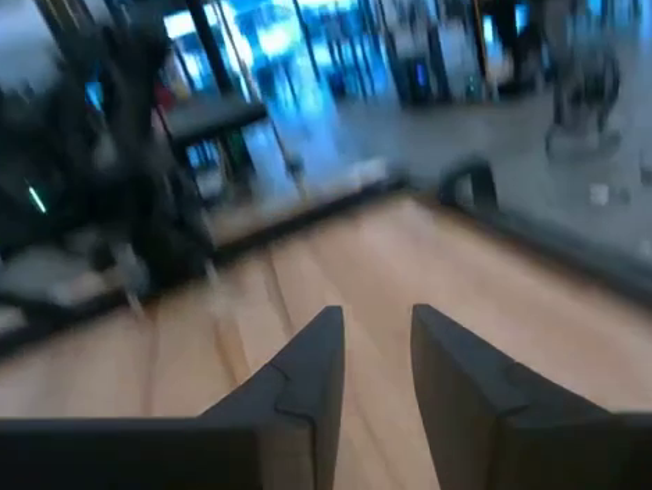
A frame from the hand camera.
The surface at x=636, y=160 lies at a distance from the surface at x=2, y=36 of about 552.5 centimetres.
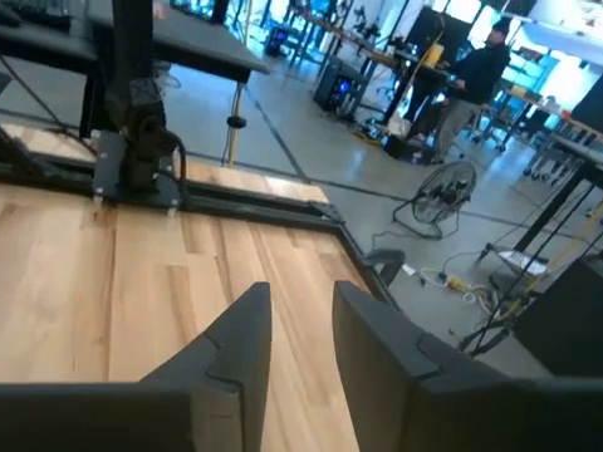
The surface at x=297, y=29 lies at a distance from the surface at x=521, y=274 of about 435.8 centimetres.
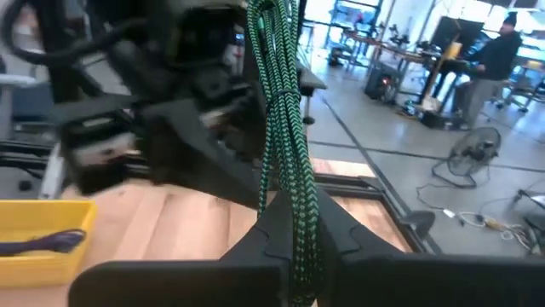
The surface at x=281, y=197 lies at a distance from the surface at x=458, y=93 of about 497.1 centimetres.
